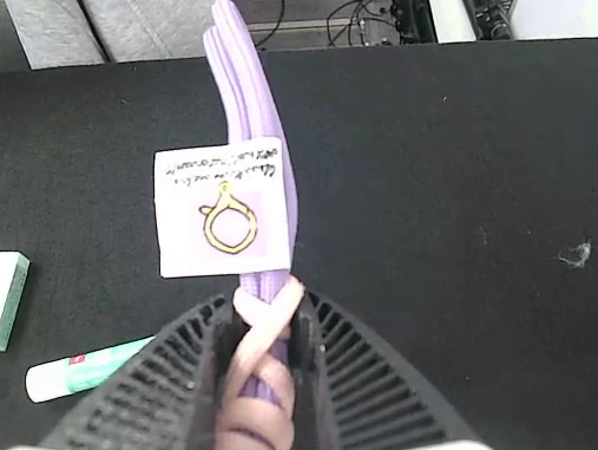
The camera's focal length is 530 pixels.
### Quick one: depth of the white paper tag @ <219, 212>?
5.2 inches

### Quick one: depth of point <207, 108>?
15.6 inches

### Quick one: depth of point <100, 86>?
16.1 inches

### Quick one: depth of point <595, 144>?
14.3 inches

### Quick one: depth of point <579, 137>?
14.4 inches

